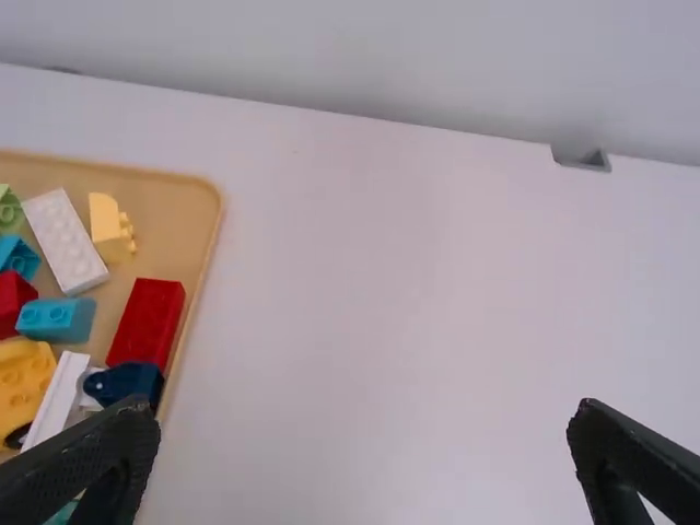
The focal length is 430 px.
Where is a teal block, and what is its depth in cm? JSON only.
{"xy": [47, 319], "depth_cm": 27.3}
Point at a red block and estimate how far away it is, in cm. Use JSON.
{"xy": [149, 322], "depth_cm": 28.7}
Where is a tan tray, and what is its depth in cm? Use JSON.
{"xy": [173, 210], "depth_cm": 36.3}
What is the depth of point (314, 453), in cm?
28.0
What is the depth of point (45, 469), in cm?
6.3
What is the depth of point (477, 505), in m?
0.275
